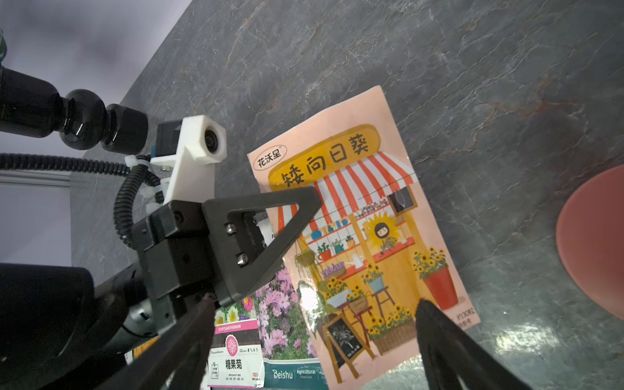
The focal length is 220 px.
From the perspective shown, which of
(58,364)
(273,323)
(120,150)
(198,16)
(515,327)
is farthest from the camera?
(120,150)

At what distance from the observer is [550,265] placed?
6.15 inches

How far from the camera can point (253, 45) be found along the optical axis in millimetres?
318

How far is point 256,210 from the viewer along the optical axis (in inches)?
6.05

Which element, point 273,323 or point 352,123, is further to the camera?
point 273,323

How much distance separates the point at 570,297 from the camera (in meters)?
0.151

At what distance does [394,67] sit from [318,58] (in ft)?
0.305

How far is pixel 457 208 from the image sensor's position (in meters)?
0.185

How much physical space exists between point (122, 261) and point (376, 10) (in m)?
0.610

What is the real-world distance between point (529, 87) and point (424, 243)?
143 mm

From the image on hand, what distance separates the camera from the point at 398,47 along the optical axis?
218 mm

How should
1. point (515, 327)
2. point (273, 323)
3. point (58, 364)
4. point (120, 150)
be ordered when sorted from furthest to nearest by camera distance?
point (120, 150) → point (273, 323) → point (515, 327) → point (58, 364)

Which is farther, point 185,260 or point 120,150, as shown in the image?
point 120,150

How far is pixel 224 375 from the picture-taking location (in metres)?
0.297

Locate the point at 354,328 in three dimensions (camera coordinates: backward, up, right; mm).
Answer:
(-146, -81, 28)

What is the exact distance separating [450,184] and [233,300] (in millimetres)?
187

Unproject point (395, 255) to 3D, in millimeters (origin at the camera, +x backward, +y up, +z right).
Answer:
(-147, -37, 55)

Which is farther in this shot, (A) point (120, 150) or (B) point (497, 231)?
(A) point (120, 150)

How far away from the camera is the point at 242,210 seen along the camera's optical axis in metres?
0.147

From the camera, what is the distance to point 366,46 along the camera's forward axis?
0.769 ft

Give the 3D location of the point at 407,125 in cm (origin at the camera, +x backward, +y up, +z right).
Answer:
(-20.8, 6.2, 9.1)

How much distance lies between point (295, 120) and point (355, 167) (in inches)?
5.72

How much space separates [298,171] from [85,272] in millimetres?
149
